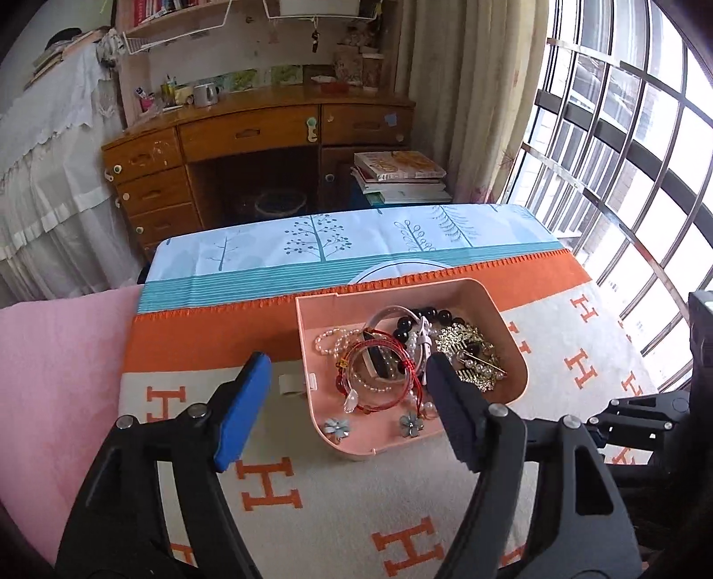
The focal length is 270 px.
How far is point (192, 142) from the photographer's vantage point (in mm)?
740

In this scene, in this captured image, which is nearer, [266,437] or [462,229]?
[266,437]

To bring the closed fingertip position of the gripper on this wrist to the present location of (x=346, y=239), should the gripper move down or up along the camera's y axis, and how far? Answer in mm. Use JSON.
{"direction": "up", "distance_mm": 87}

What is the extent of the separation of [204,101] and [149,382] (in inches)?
39.14

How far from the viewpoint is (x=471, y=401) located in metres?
0.079

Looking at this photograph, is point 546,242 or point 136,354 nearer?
point 136,354

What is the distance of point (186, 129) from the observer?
0.700 metres

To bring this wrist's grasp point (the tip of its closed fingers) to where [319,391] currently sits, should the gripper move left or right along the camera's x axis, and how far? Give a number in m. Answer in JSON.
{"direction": "left", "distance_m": 0.025}

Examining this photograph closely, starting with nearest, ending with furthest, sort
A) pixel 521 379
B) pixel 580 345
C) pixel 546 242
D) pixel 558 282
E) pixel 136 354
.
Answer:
pixel 521 379
pixel 136 354
pixel 580 345
pixel 558 282
pixel 546 242

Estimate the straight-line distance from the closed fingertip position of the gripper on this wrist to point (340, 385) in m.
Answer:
0.095

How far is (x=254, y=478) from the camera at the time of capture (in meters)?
0.161

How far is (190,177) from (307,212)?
54.1 centimetres

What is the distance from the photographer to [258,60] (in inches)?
37.67

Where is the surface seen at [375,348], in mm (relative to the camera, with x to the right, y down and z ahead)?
(21, 56, 218)

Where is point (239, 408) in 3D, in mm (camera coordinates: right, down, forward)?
(-37, 44, 80)

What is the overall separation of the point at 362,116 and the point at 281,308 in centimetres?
82.4

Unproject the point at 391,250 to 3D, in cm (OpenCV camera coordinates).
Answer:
(5.3, -3.7, 34.6)

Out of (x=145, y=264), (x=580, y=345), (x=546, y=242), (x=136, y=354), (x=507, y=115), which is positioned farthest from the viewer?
(x=145, y=264)

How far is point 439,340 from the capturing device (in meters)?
0.229

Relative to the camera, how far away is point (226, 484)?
15.3cm

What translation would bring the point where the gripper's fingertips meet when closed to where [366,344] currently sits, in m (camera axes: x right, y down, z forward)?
(0.013, 0.018, 0.085)

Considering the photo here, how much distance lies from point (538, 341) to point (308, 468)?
0.272 metres

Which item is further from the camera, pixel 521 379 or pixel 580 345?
pixel 580 345

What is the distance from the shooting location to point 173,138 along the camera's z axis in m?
0.700

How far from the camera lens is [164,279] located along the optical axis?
29.1 cm

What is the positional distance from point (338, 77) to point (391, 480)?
4.659 feet

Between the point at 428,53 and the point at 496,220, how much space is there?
0.765 metres
